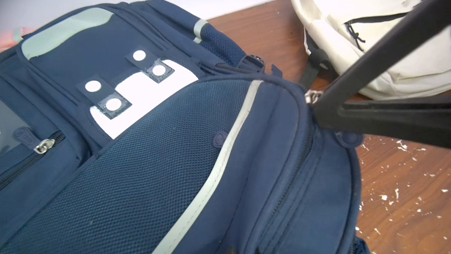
Query: Fingertips to the zipper slider at pixel (36, 143), what's the distance? In centimeters, please. A rough figure will do. Format: JSON
Result: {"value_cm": 20}
